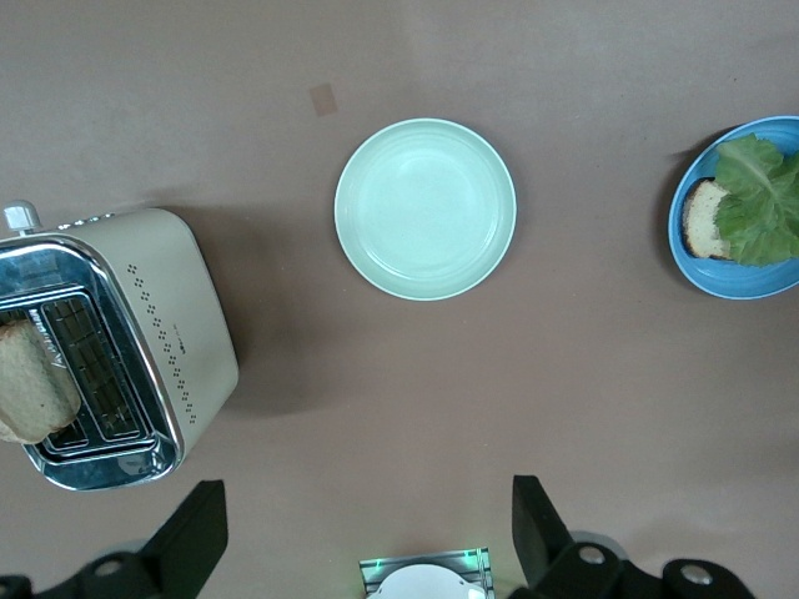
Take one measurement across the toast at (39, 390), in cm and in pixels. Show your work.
Real size ≈ 9.4 cm
Edges: (39, 336), (39, 442)
Apparent size = 442 - 336 = 106 px
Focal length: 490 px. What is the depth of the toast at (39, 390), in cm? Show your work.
Depth = focal length * real size / apparent size = 490 * 9.4 / 106 = 43.5 cm
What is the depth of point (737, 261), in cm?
53.8
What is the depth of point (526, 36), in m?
0.49
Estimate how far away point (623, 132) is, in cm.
52.0
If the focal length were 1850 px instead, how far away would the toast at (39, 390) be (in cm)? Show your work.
Depth = focal length * real size / apparent size = 1850 * 9.4 / 106 = 164.1 cm
